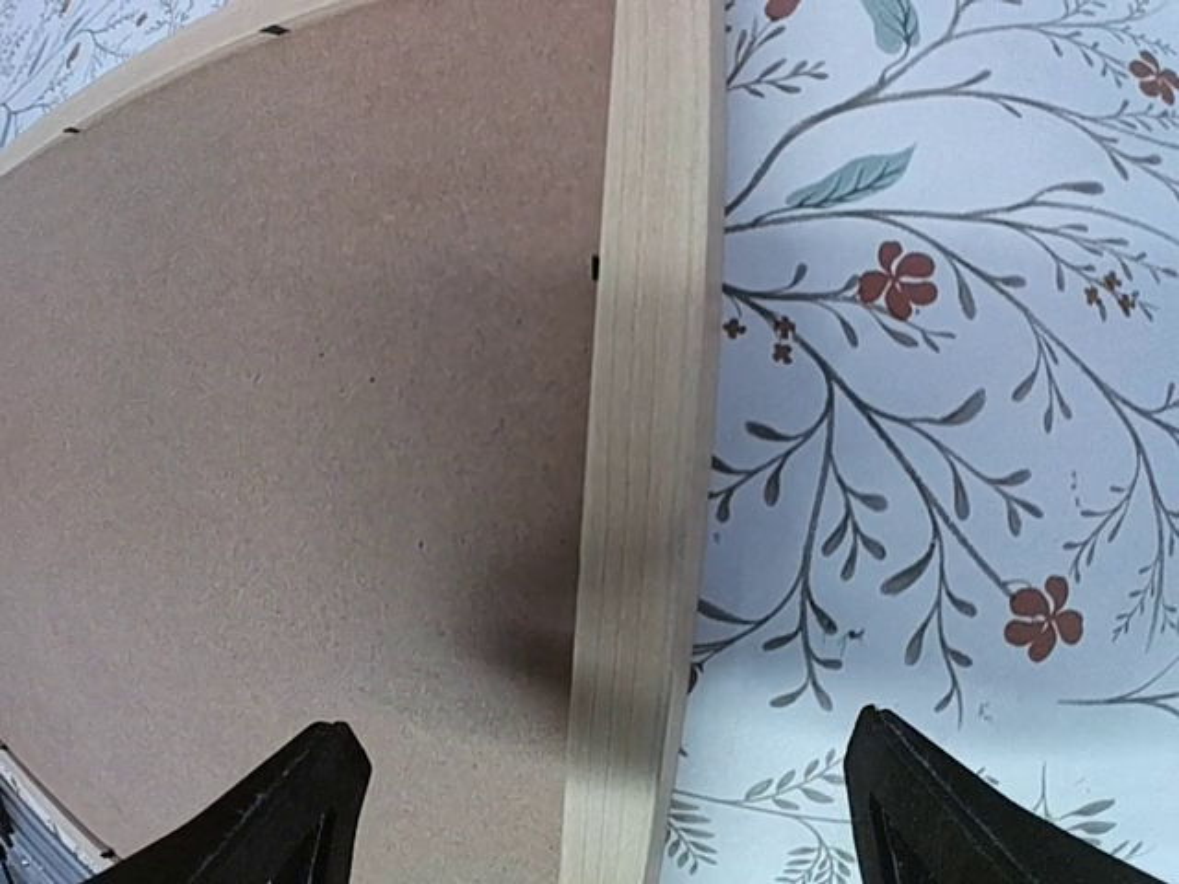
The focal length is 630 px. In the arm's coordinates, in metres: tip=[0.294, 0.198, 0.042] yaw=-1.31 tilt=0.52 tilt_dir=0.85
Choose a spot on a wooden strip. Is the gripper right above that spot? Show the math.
Wooden strip: at (653, 395)
Spot straight below the gripper: (631, 713)
Offset right in the picture ≈ 0.005 m
Offset up in the picture ≈ 0.059 m
Picture right, in the arm's axes = (cos(yaw), sin(yaw)) = (cos(-1.31), sin(-1.31)) = (0.258, -0.966)
Picture up, in the arm's axes = (-sin(yaw), cos(yaw)) = (0.966, 0.258)
Move = offset right × picture right + offset up × picture up = 0.005 × (0.258, -0.966) + 0.059 × (0.966, 0.258) = (0.058, 0.010) m
Target = tip + move = (0.294, 0.198) + (0.058, 0.010) = (0.352, 0.208) m
Length of the move = √(0.058² + 0.010²) = 0.059 m
Lined up (within 0.02 m)? 0.059 ≥ 0.02, so no
